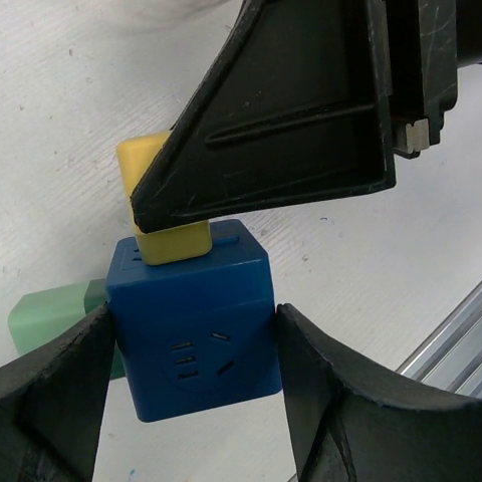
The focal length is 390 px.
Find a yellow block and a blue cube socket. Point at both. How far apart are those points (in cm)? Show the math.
Yellow block: at (188, 241), depth ≈ 13.8 cm
Blue cube socket: at (195, 318), depth ≈ 13.5 cm
Difference in the image plane ≈ 2.7 cm
Depth difference = 13.8 − 13.5 = 0.3 cm
Distance = √(difference in the image plane² + depth difference²) = √(2.7² + 0.3²) = 2.7 cm
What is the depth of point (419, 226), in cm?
29.7
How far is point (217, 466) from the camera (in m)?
0.26
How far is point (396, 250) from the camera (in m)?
0.29
